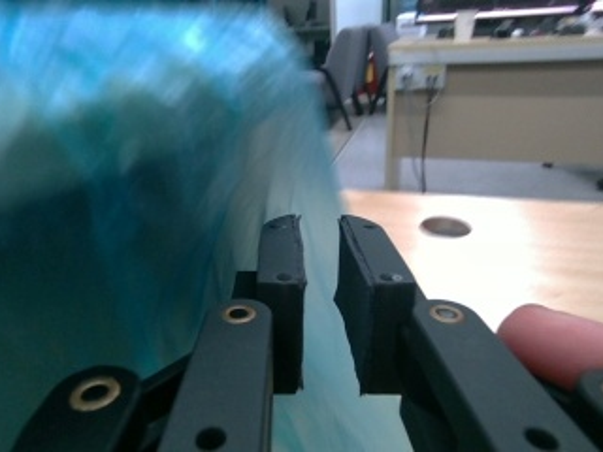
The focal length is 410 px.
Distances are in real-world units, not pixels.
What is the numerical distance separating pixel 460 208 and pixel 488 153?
3.882 ft

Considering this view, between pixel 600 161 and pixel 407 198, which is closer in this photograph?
pixel 407 198

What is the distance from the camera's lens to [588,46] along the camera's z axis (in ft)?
4.192

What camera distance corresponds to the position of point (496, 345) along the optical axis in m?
0.064

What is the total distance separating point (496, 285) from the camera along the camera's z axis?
33.5 centimetres

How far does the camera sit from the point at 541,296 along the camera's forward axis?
1.042ft

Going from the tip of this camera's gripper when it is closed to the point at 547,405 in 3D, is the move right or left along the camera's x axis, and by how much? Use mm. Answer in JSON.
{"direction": "right", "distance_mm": 26}

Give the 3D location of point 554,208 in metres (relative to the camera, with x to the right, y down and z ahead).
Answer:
(0.273, -0.019, 0.451)

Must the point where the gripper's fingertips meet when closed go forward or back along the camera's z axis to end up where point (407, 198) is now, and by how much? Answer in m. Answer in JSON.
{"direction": "forward", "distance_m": 0.383}

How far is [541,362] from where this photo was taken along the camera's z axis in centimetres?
7.0

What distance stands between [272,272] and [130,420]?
0.036m

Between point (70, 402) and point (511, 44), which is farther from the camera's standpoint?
point (511, 44)

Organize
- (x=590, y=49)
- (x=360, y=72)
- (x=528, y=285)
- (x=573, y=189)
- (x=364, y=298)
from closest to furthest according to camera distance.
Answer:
(x=364, y=298), (x=528, y=285), (x=590, y=49), (x=573, y=189), (x=360, y=72)

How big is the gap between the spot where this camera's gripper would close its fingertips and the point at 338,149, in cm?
271.4

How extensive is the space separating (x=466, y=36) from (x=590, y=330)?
1705mm

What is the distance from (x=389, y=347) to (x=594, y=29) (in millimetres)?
1829

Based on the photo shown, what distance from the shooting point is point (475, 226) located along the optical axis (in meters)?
0.422

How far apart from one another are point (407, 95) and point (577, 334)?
1.549 metres

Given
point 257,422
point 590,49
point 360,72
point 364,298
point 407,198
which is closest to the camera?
point 257,422

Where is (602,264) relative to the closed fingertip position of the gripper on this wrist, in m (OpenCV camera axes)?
(0.247, 0.026, 0.239)

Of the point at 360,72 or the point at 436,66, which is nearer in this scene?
the point at 436,66

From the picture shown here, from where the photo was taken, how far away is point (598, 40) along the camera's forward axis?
127.6 cm

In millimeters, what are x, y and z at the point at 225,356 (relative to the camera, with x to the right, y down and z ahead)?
(-11, 19, 60)

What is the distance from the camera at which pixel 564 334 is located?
71 mm

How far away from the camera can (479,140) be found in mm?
1499

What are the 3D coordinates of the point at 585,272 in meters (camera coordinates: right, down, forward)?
(0.232, 0.038, 0.344)

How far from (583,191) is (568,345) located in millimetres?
2361
